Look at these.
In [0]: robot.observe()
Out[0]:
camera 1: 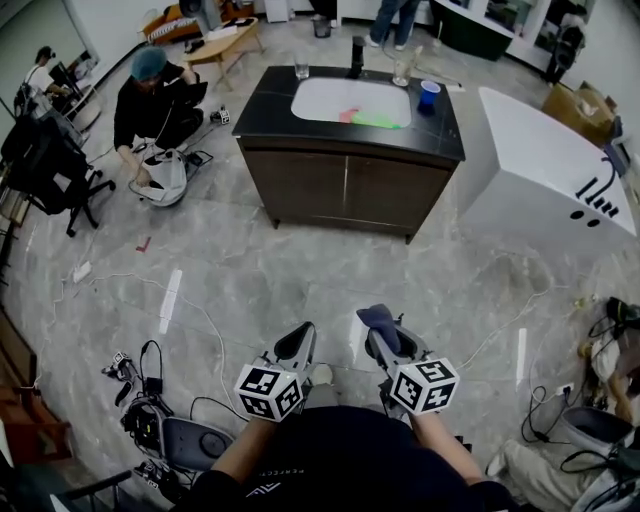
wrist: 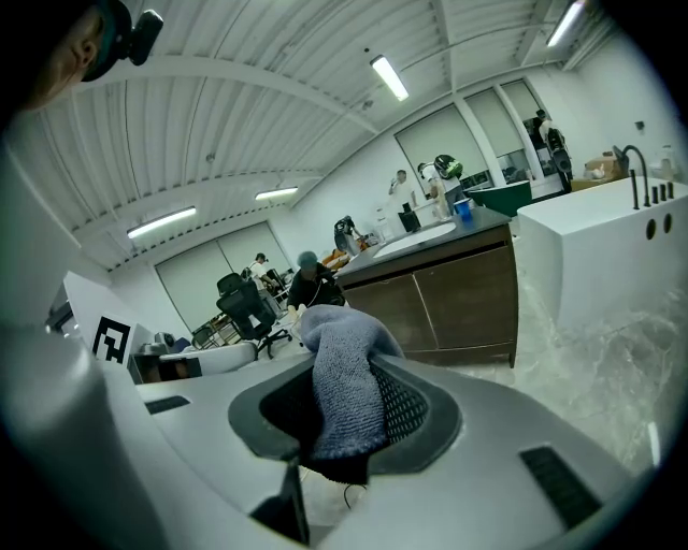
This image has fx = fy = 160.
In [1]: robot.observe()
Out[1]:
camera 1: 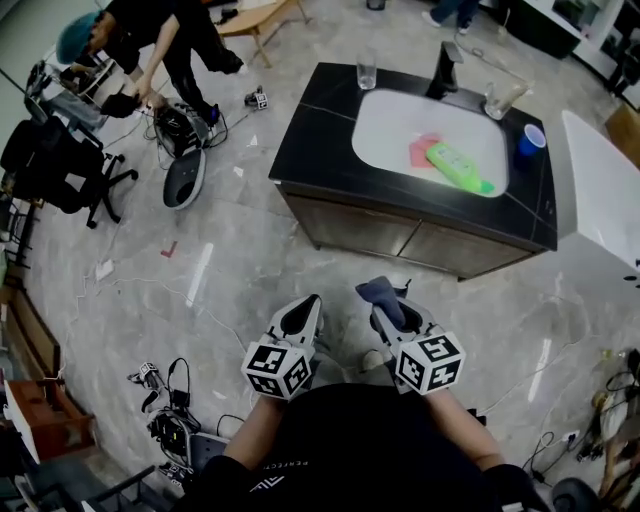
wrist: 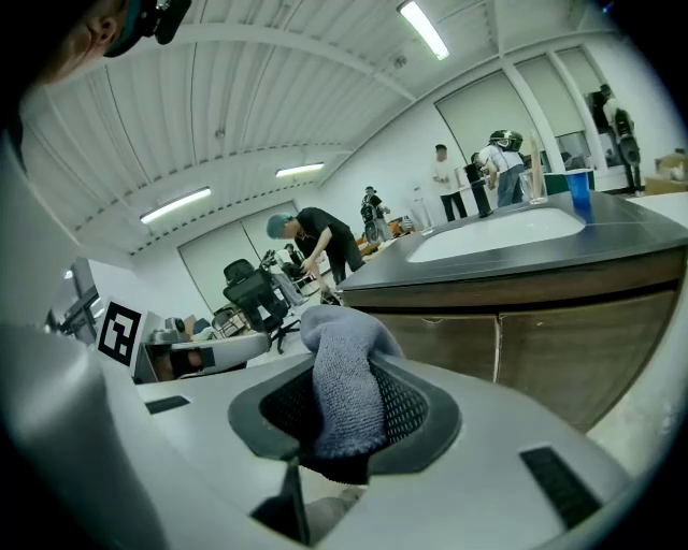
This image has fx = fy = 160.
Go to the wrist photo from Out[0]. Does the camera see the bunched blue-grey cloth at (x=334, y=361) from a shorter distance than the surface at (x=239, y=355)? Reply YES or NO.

YES

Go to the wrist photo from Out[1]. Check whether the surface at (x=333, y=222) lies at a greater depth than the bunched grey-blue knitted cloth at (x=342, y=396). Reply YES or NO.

YES

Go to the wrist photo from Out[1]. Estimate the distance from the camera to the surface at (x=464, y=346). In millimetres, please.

~285 millimeters

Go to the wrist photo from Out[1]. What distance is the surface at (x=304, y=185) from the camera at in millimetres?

~4726 millimeters

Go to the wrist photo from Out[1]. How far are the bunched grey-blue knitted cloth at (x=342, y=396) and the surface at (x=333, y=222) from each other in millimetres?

~1458 millimeters

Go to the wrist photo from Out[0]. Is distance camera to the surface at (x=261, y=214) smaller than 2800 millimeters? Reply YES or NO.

NO

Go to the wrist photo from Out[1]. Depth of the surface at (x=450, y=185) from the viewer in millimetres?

~2613 millimeters

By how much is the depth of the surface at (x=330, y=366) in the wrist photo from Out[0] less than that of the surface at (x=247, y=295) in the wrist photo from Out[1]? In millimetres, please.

1504 millimeters

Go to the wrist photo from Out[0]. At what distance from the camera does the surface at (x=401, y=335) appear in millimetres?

~803 millimeters

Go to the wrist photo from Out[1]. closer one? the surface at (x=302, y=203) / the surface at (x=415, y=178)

the surface at (x=415, y=178)

